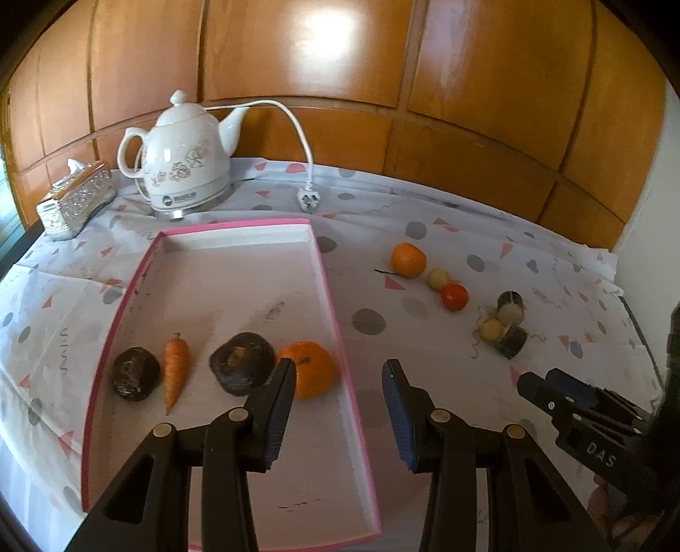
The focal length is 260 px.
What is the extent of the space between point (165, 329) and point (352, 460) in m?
0.186

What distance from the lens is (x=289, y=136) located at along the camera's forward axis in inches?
16.24

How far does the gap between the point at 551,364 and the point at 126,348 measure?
442 mm

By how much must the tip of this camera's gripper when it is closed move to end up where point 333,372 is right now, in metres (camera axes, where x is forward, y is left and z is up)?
(0.034, 0.002, -0.015)

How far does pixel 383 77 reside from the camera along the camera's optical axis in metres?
0.322

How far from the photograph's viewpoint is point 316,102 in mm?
368

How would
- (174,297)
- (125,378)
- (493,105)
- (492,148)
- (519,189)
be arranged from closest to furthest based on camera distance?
1. (125,378)
2. (174,297)
3. (493,105)
4. (492,148)
5. (519,189)

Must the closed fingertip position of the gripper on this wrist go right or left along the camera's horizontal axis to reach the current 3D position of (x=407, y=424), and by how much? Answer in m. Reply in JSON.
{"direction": "right", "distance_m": 0.022}

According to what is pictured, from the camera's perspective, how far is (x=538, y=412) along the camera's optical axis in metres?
0.178

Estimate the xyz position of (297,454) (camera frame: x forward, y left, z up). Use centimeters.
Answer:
(14.4, 2.5, -10.2)

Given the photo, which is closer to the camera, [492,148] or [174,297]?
[174,297]

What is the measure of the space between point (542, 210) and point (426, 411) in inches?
24.40

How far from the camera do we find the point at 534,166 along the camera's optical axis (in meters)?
0.380

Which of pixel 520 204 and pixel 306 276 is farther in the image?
pixel 520 204

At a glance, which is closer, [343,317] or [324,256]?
[343,317]

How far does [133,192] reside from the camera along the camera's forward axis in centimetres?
38.8

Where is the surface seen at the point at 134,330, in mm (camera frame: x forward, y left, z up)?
(186, 187, -32)

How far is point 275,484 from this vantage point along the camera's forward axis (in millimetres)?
127

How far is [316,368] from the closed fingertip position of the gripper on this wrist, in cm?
3.0

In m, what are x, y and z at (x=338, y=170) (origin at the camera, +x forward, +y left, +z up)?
(0.418, -0.002, 0.219)

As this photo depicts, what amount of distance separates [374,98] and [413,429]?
0.475m

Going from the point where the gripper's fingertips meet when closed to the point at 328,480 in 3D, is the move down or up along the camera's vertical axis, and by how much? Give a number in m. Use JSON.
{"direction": "down", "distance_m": 0.081}

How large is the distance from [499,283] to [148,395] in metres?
0.417

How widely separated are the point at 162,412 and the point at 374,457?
15.4 centimetres

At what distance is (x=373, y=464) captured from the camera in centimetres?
14.6

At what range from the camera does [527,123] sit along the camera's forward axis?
0.322 meters

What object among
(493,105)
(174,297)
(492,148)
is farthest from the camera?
(492,148)
